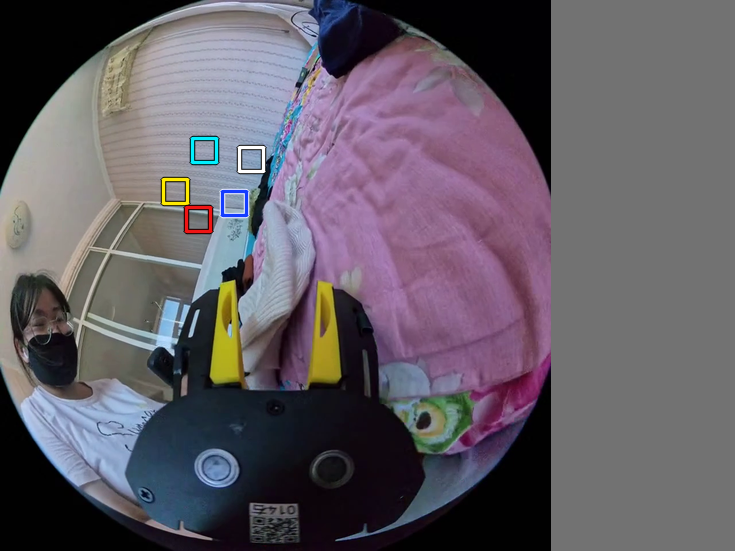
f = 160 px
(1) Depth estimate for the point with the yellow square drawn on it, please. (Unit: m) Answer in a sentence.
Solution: The point with the yellow square drawn on it has a depth from the camera of 1.8 m.
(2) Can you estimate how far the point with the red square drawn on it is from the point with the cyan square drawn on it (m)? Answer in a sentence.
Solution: The distance from the point with the cyan square drawn on it to the point with the red square drawn on it is 1.0 m.
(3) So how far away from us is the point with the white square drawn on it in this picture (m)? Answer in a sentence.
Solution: Relative to the camera, the point with the white square drawn on it sits at a depth of 1.6 m.
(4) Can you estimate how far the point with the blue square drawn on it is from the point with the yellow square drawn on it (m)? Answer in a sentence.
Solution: The point with the blue square drawn on it lies at a distance from the point with the yellow square drawn on it of about 0.9 m.
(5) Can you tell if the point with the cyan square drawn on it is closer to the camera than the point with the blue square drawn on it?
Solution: Yep
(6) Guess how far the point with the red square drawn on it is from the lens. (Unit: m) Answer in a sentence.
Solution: The point with the red square drawn on it sits 2.1 m from the camera.
